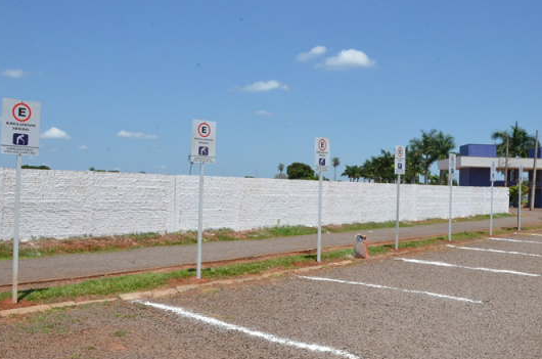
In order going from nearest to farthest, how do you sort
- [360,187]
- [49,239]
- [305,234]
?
[49,239] → [305,234] → [360,187]

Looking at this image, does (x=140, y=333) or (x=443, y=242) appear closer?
(x=140, y=333)

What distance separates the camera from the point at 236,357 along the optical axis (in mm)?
5388

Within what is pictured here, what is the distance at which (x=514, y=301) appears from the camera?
8377 millimetres

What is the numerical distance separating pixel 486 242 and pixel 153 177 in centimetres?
1161

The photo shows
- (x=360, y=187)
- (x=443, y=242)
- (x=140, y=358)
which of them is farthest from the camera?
(x=360, y=187)

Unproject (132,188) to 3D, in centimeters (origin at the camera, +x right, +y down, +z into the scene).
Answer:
(-436, 29, 1663)

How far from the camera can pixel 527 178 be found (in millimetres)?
62884

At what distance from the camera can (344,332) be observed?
6337mm

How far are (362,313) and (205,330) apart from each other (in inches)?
91.3

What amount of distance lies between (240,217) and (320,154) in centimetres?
820

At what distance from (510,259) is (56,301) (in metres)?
11.2

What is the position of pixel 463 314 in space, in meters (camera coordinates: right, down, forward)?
(2.76, 1.93, 7.43)

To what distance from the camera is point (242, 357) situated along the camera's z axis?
17.7 feet

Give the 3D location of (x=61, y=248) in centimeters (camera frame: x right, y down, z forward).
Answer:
(-562, 184, 1425)

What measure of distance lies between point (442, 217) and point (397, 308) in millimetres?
26683

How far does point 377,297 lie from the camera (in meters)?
8.55

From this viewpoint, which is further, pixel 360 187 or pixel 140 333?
pixel 360 187

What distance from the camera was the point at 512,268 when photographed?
1201 centimetres

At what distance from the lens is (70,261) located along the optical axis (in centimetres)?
1261

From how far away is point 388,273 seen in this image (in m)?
11.1

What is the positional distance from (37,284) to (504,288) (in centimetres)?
844

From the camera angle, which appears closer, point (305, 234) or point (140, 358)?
point (140, 358)
